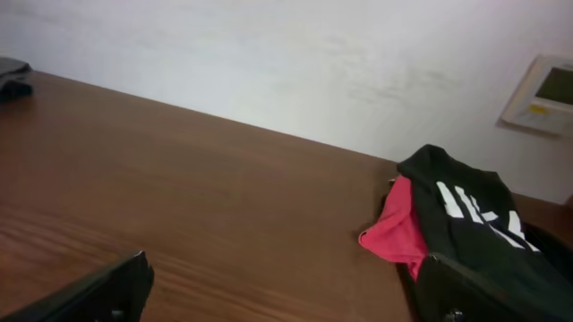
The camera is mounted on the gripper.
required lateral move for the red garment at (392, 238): right
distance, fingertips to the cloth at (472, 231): 36 cm
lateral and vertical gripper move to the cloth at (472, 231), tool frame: 24 cm right, 16 cm down
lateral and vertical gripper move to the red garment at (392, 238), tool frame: 14 cm right, 18 cm down
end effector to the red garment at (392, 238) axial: 23 cm
